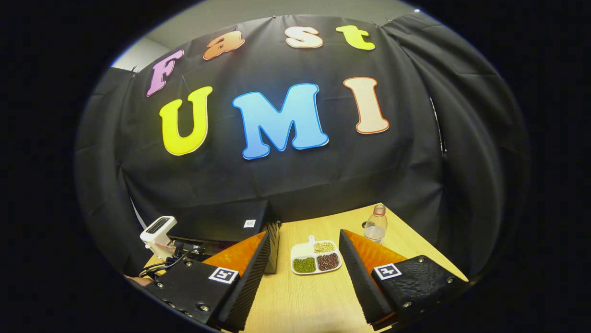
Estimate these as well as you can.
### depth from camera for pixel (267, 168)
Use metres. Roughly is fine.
Its depth is about 0.61 m.

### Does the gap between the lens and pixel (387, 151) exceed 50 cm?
yes

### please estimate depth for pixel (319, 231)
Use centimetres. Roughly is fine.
Close to 57 cm.

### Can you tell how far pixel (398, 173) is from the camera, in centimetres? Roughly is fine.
Estimated at 66 cm.

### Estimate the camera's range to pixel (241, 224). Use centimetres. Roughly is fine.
It's 40 cm away.

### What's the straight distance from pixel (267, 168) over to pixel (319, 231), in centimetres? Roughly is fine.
That's roughly 36 cm.

